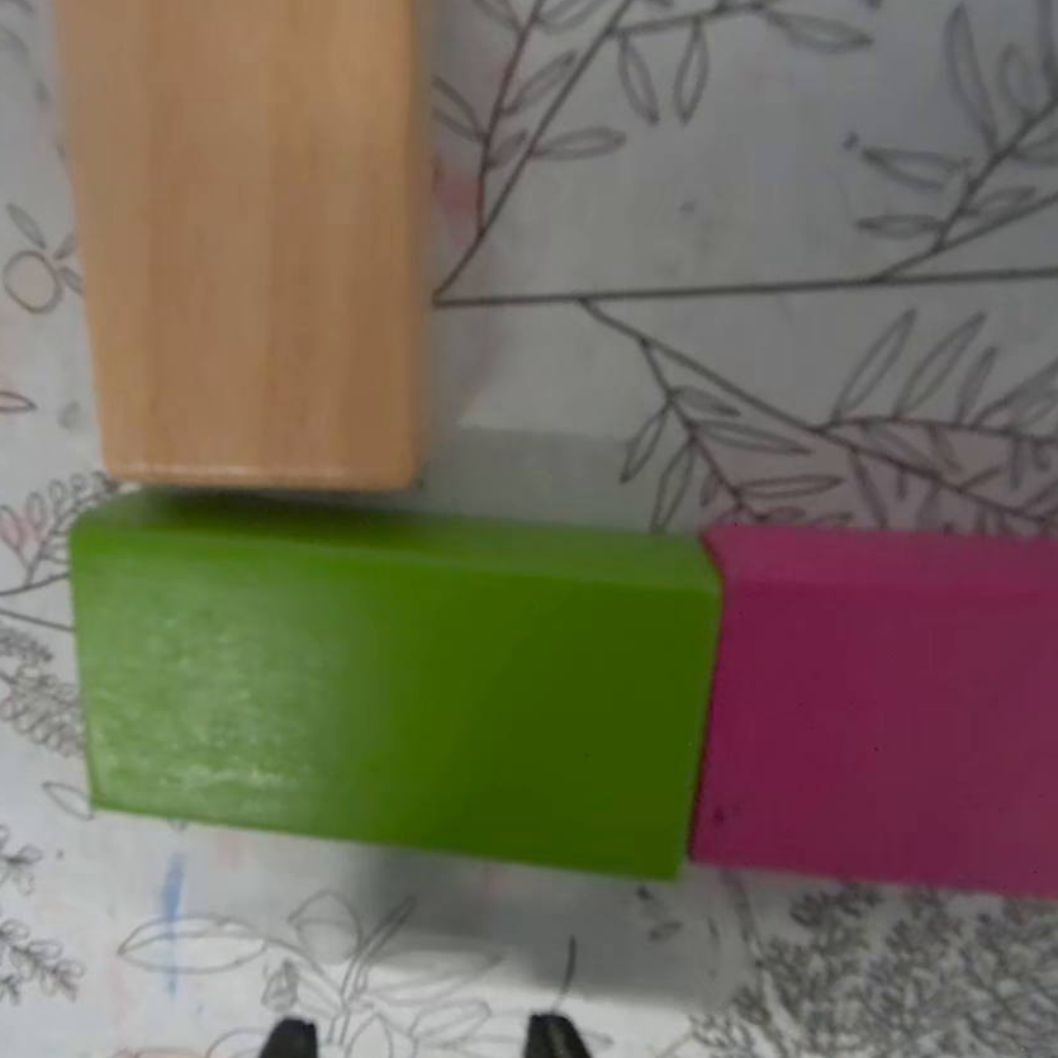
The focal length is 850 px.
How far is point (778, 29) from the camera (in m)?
0.074
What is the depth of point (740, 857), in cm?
8.2
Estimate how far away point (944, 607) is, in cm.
7.2
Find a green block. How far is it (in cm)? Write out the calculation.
Location: (375, 677)
Opposite edges: (78, 654), (705, 711)
Size in pixels = √((705 − 78)² + (711 − 654)²) = 630 px
True size ≈ 6.0 cm
Depth = focal length × true size / size in pixels = 850 × 6.0 / 630 = 8.1 cm
